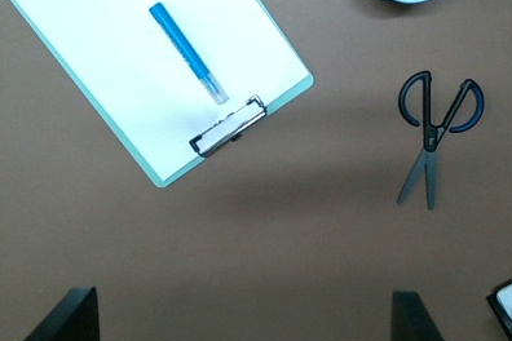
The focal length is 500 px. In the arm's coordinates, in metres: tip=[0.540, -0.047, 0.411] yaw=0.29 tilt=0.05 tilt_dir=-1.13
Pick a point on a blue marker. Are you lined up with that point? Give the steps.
Blue marker: at (159, 13)
Where the gripper would land: (266, 115)
Error right in the picture ≈ -0.111 m
Error up in the picture ≈ 0.114 m
Picture right, in the arm's axes = (cos(yaw), sin(yaw)) = (cos(0.29), sin(0.29)) = (0.958, 0.286)
Picture up, in the arm's axes = (-sin(yaw), cos(yaw)) = (-0.286, 0.958)
Move = error right × picture right + error up × picture up = -0.111 × (0.958, 0.286) + 0.114 × (-0.286, 0.958) = (-0.139, 0.077) m
Goal = tip + move = (0.540, -0.047) + (-0.139, 0.077) = (0.401, 0.030) m
Distance to move = √((-0.139)² + 0.077²) = 0.159 m
Lined up (within 0.02 m)? 0.159 ≥ 0.02, so no
